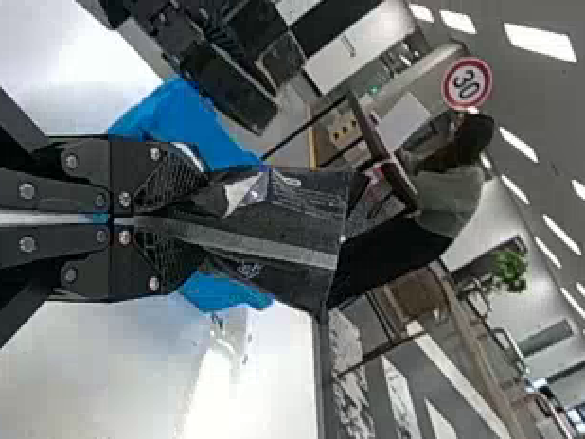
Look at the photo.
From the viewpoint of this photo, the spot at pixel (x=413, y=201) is 5.8 feet away.
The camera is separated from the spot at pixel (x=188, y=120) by 1.9 feet.
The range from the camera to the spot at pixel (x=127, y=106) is 2.0 feet.
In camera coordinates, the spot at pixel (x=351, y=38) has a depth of 18.6 feet.
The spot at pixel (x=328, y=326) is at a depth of 8.9 feet.
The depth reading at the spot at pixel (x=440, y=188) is 5.9 feet.
